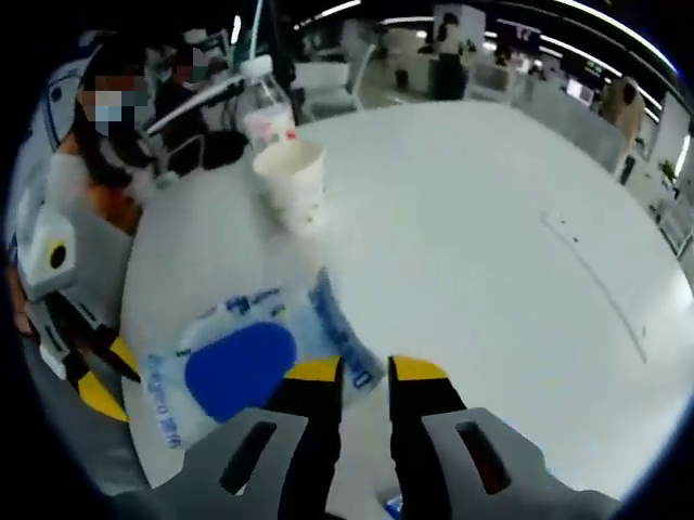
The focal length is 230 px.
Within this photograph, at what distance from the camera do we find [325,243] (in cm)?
22.6

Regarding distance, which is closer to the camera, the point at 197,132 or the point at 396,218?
the point at 396,218

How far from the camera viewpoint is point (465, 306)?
0.573ft

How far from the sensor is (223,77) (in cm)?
32.5

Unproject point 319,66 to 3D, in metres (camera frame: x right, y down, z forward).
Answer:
(-0.281, -1.461, 1.328)

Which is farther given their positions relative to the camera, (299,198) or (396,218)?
(396,218)

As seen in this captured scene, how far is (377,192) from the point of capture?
0.886 feet

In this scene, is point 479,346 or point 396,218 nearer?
point 479,346

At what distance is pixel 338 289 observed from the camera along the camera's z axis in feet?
0.636

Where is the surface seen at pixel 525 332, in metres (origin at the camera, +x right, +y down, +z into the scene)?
(0.146, 0.066, 0.152)

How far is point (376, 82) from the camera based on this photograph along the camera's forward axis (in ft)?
10.762

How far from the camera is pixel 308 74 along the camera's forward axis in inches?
52.95

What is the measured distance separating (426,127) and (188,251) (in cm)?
46.5

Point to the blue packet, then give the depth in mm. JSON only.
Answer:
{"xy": [244, 363], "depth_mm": 145}

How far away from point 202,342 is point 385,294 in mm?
166

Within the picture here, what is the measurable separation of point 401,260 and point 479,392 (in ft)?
0.436

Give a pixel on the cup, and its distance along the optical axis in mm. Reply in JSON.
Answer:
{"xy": [291, 179], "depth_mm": 172}

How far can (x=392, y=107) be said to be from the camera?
48.6 cm

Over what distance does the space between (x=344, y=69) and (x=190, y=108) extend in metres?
1.549
